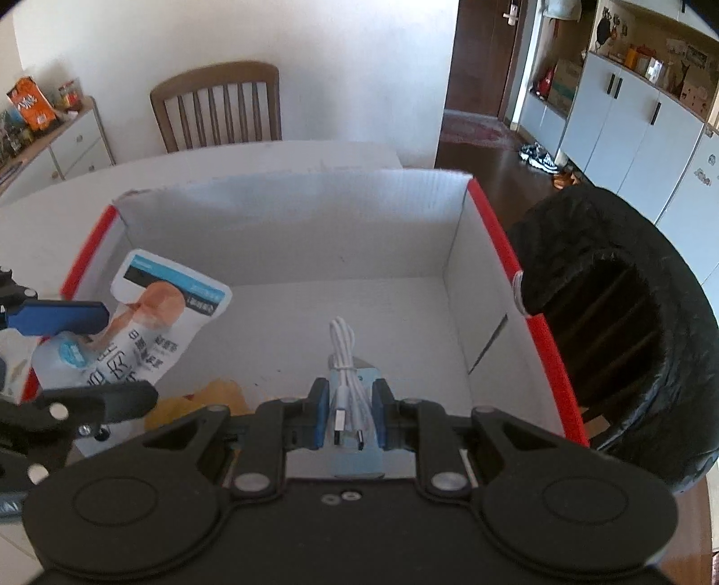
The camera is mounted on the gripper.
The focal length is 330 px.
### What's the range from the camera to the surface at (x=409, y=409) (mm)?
about 98 mm

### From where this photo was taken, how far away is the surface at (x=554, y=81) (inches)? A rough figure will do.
about 65 in

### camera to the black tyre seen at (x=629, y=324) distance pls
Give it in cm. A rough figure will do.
about 39 cm

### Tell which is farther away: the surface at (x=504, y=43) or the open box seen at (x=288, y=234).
the surface at (x=504, y=43)

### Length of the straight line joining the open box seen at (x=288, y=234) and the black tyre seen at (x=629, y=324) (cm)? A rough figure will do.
about 51 cm

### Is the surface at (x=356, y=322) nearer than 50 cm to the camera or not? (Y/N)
Y

